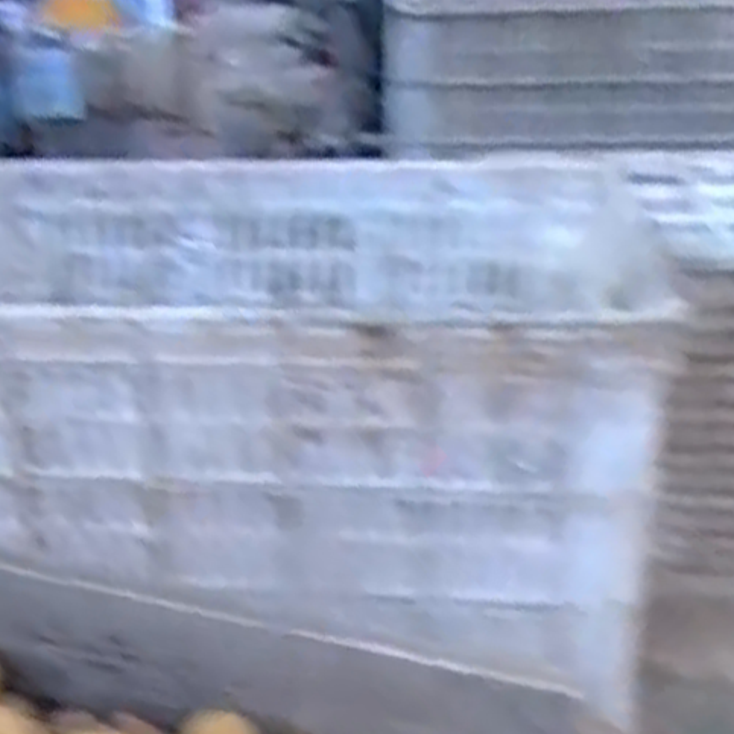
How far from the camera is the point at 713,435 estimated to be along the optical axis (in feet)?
3.46

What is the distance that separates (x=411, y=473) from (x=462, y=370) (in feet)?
0.25

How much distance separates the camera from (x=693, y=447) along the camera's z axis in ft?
3.47

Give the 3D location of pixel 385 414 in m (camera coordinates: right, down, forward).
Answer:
(0.010, 0.027, 0.695)

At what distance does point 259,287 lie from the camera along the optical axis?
3.406 ft

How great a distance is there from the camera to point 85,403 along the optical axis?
0.69m

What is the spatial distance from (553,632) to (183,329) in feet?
0.92

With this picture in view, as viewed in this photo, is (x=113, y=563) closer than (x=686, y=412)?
Yes

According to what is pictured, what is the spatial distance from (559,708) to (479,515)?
0.12m

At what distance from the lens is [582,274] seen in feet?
3.16

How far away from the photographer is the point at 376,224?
1007 millimetres

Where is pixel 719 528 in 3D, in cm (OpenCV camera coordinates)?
(30.7, 14.1, 107.4)

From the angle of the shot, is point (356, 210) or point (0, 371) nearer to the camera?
point (0, 371)

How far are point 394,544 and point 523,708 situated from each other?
121 millimetres

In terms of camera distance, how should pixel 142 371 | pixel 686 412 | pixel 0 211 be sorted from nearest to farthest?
pixel 142 371 → pixel 0 211 → pixel 686 412

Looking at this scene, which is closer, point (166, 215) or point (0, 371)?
point (0, 371)

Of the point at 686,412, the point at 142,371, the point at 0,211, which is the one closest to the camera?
the point at 142,371

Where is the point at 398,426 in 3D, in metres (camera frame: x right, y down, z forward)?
(0.018, 0.034, 0.700)

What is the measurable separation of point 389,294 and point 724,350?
28.2cm

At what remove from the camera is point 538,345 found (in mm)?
663

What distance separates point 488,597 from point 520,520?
56 millimetres

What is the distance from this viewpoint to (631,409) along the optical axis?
0.71 metres

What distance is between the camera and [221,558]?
74.5 centimetres
